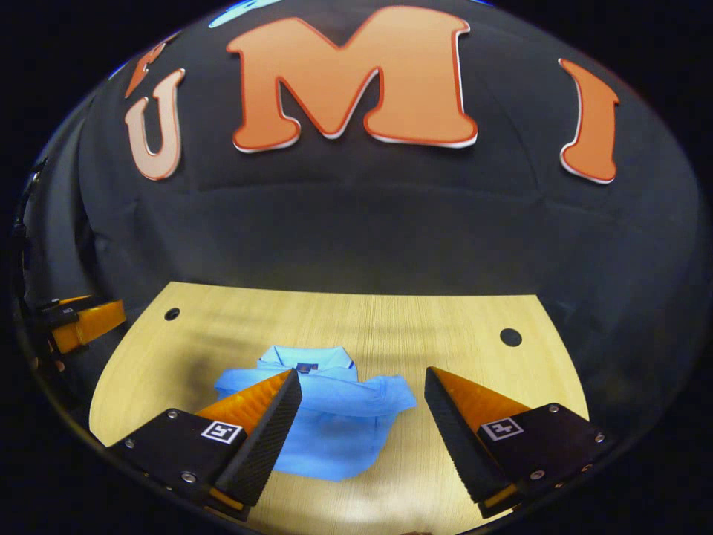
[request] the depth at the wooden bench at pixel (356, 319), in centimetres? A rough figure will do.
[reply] 50 centimetres
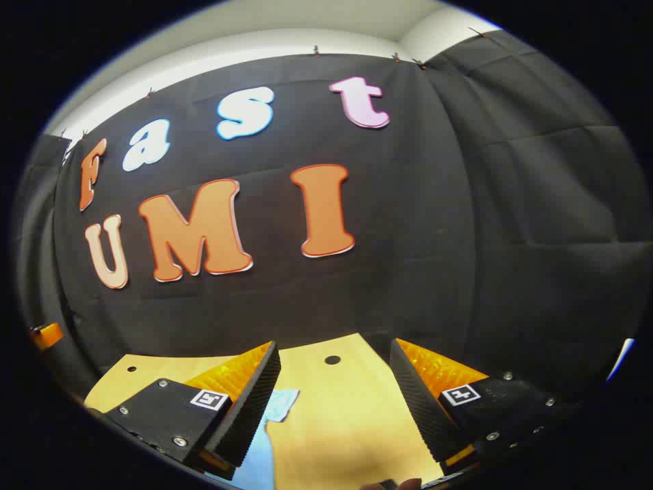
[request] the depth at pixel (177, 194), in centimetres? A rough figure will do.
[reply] 54 centimetres
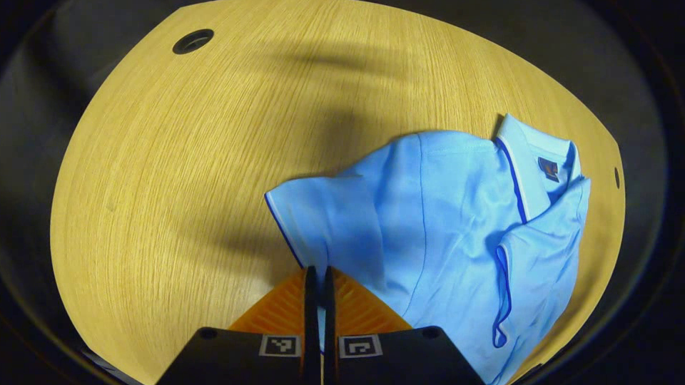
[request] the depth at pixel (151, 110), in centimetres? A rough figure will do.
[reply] 17 centimetres
